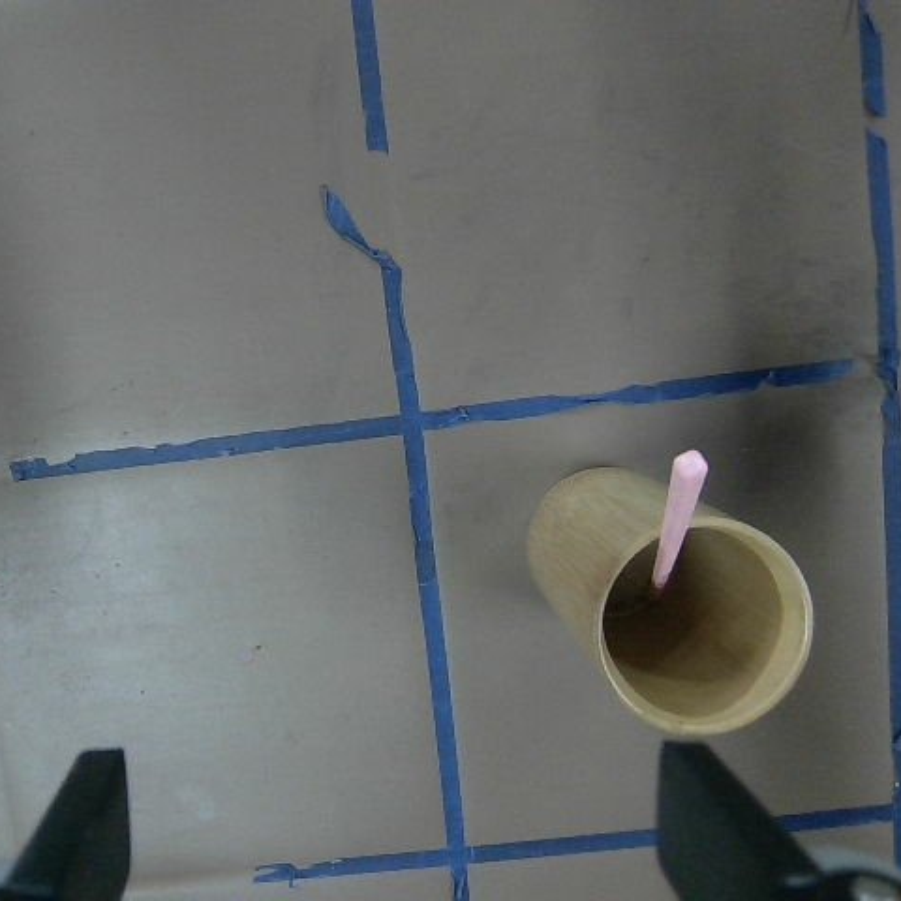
- how far forward must the claw go to be level with the cup
- 20.5 cm.
- Give me the side offset to the cup, measured from the fingertips.
- 14.8 cm to the right.
